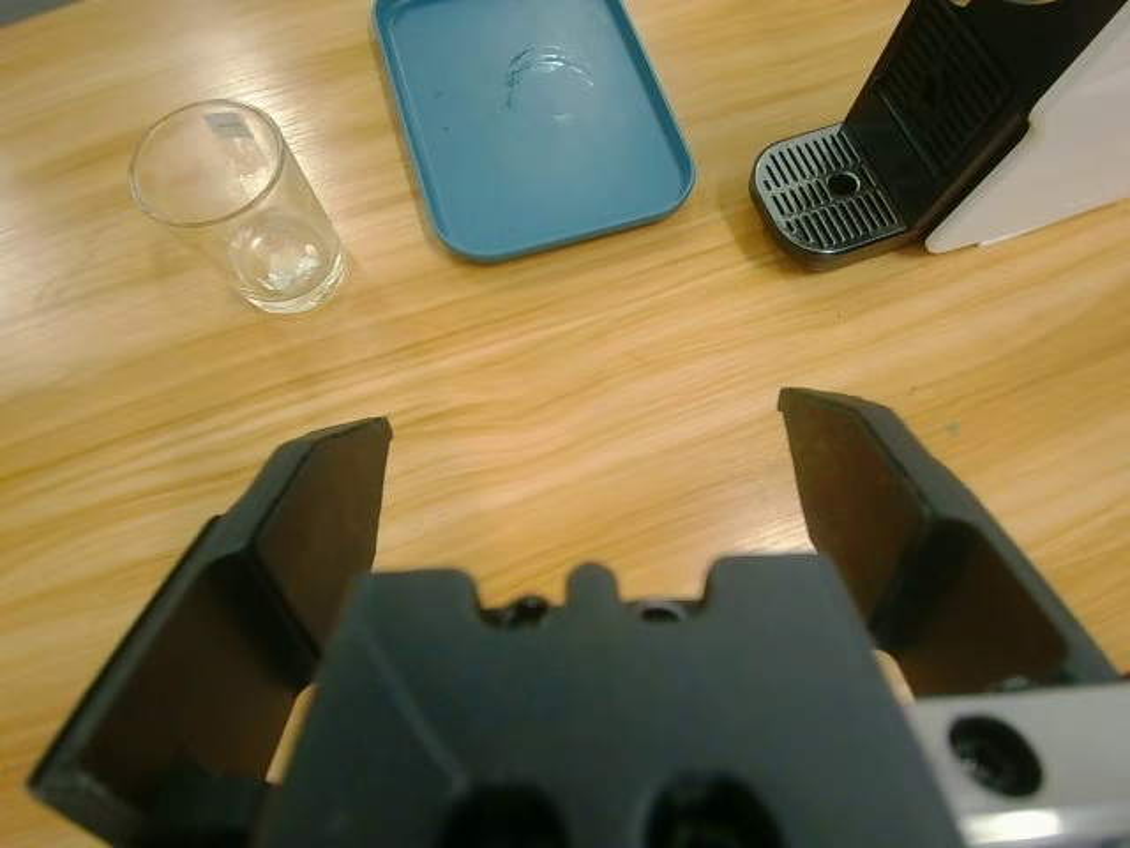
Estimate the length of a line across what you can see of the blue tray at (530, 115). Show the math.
Physical size ≈ 17.3 cm
Edge pixels: (403, 139), (655, 76)
Size in pixels = sqrt((655 - 403)^2 + (139 - 76)^2) = 260 px
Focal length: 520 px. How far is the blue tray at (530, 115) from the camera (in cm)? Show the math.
Distance = focal length * physical size / size in pixels = 520 * 17.3 / 260 = 34.6 cm
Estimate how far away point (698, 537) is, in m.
0.285
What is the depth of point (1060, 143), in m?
0.245
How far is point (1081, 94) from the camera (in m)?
0.211
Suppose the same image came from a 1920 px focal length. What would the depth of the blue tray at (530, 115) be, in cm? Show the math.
Distance = focal length * physical size / size in pixels = 1920 * 17.3 / 260 = 127.8 cm
